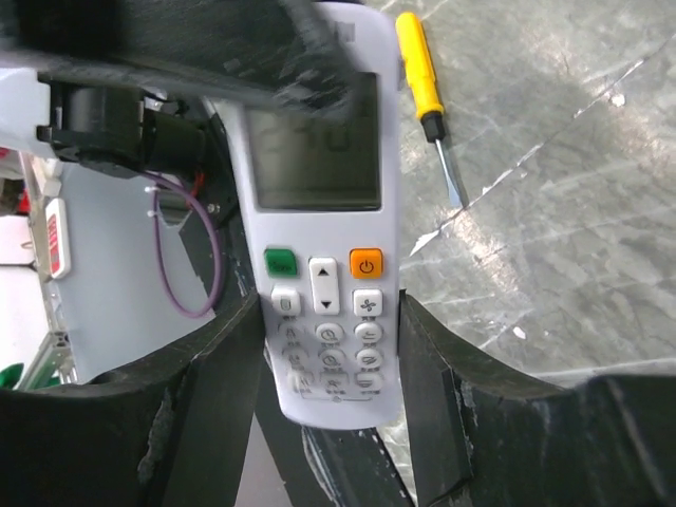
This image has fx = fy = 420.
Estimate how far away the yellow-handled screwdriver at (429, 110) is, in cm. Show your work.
True size ≈ 1.8 cm
Edges: (416, 114), (443, 107)
Apparent size = sqrt((443 - 416)^2 + (114 - 107)^2) = 28 px
Distance = focal length * true size / apparent size = 420 * 1.8 / 28 = 27.0 cm
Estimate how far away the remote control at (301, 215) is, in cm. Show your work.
True size ≈ 4.6 cm
Edges: (243, 216), (399, 215)
Apparent size = sqrt((399 - 243)^2 + (216 - 215)^2) = 156 px
Distance = focal length * true size / apparent size = 420 * 4.6 / 156 = 12.4 cm
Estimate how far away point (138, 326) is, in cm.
54.3
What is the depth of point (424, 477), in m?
0.090
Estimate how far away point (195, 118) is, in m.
0.464
